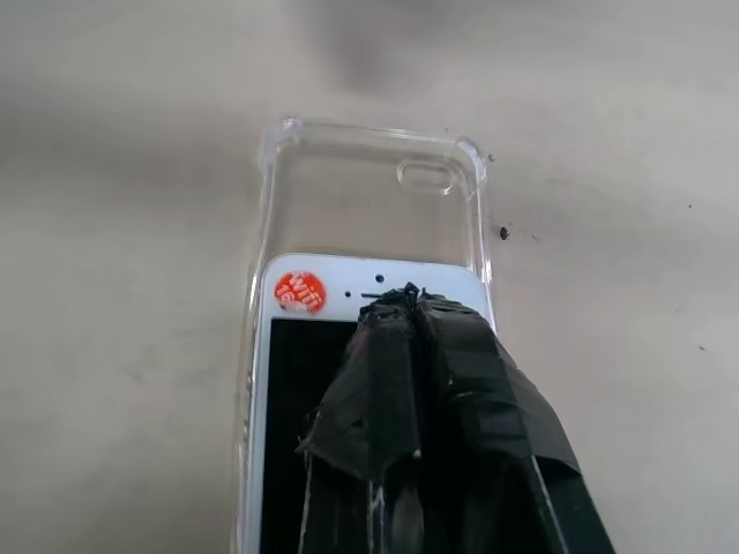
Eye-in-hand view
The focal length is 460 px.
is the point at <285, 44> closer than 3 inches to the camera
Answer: no
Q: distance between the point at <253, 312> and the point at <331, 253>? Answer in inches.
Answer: 0.9 inches
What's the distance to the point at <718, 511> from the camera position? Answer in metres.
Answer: 0.099 metres
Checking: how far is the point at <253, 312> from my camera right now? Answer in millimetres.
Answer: 100 millimetres
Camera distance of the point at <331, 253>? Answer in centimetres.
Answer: 10.8 centimetres
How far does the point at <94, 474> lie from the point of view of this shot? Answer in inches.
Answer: 3.3 inches
